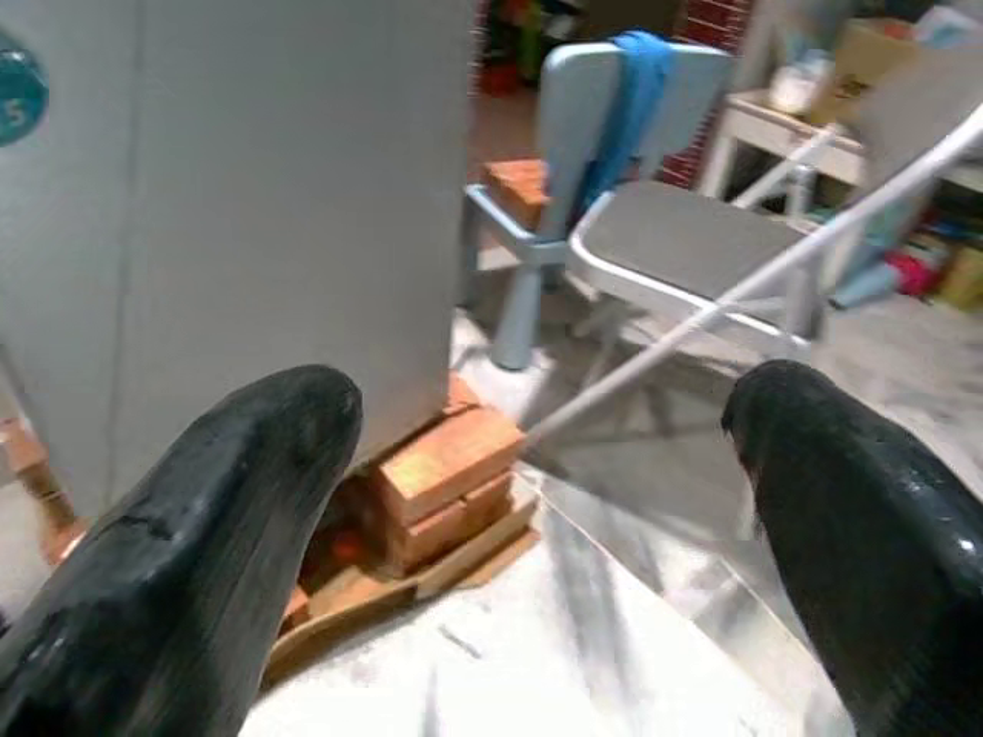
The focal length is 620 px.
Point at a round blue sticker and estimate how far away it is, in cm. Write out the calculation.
Position in the image: (22, 80)
Endpoints: (24, 51), (24, 135)
Apparent size = 135 - 51 = 84 px
True size ≈ 4.5 cm
Distance from the camera = focal length · true size / apparent size = 620 · 4.5 / 84 = 33.2 cm
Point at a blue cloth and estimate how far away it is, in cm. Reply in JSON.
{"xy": [647, 54], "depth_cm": 92.9}
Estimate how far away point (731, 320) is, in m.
0.819
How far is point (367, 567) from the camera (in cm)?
89.5
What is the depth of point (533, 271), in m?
1.134
